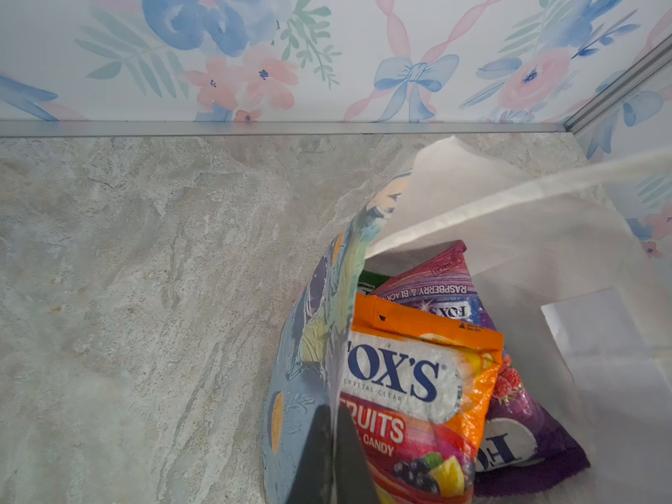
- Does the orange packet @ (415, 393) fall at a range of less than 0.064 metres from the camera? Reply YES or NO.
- NO
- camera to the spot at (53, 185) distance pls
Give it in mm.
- 319 millimetres
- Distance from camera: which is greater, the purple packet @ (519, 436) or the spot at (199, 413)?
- The spot at (199, 413)
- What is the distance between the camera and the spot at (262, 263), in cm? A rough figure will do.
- 35 centimetres
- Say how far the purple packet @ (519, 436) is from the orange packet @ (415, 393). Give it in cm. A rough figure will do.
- 9 centimetres
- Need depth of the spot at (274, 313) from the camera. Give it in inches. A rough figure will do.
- 13 inches
